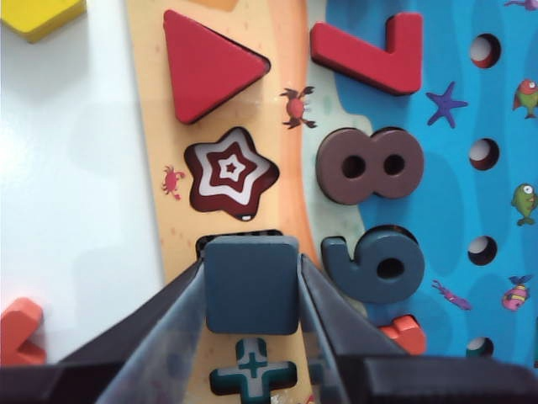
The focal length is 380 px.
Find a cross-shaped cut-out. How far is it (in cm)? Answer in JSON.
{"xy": [250, 370], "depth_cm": 15.8}
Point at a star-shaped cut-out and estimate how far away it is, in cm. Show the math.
Position in the image: (231, 172)
Edge pixels: (227, 130), (238, 219)
Apparent size = √((238 - 227)² + (219 - 130)²) = 90 px
Real size ≈ 3.3 cm
Depth = focal length × real size / apparent size = 380 × 3.3 / 90 = 13.9 cm
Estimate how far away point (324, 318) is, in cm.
7.8
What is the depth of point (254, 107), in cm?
13.6
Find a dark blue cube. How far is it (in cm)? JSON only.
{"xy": [253, 285], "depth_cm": 11.3}
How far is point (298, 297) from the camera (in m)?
0.111
